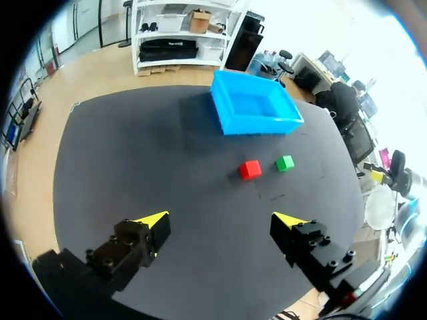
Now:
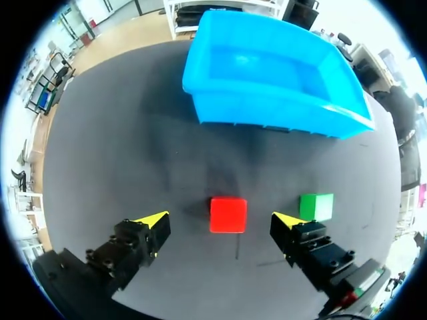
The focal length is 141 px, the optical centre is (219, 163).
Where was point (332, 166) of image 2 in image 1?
[285, 147]
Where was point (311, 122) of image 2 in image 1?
[270, 127]
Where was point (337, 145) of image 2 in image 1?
[287, 136]
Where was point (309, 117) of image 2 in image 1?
[269, 125]
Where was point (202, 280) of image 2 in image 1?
[248, 217]
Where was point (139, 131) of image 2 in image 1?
[188, 142]
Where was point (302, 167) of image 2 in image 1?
[270, 149]
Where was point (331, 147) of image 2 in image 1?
[283, 138]
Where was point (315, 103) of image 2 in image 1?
[271, 119]
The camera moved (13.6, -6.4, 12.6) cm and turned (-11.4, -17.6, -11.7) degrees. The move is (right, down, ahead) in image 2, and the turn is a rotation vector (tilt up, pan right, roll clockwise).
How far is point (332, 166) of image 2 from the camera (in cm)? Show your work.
In image 1: (285, 147)
Lens distortion: too large to triangulate
Depth ≈ 15.0 cm
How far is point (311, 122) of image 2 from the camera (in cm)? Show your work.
In image 1: (270, 127)
Lens distortion: too large to triangulate
Depth ≈ 12.3 cm
